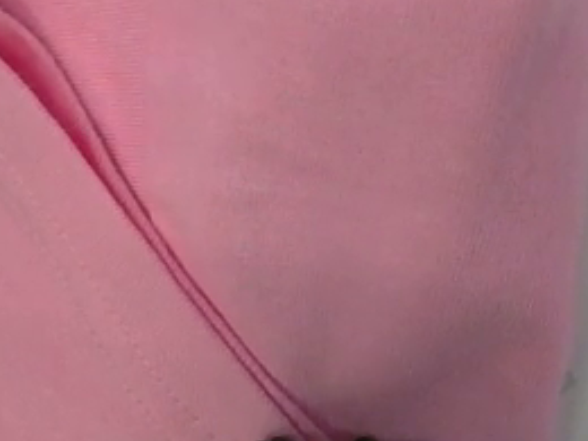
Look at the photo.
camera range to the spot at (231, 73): 5.0 in
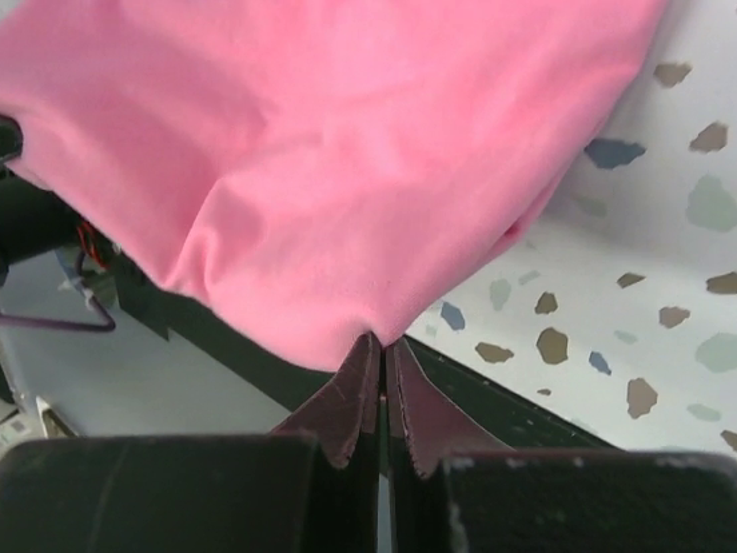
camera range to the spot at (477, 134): 7.2 in
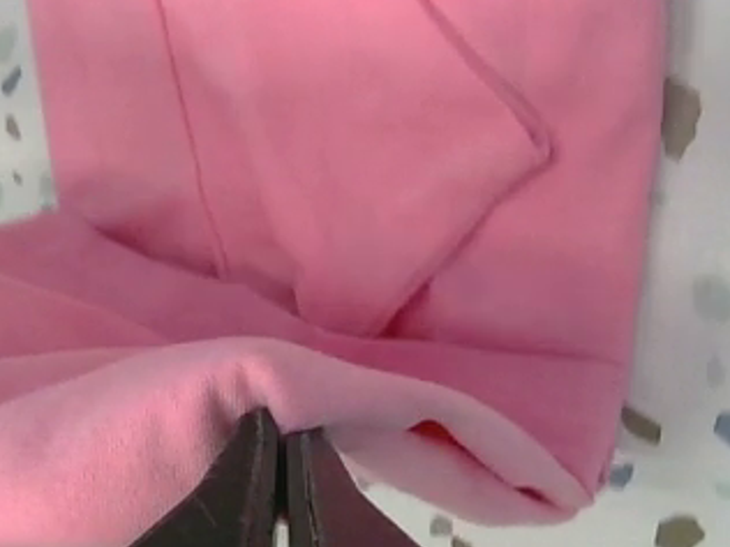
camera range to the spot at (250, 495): 4.0 in
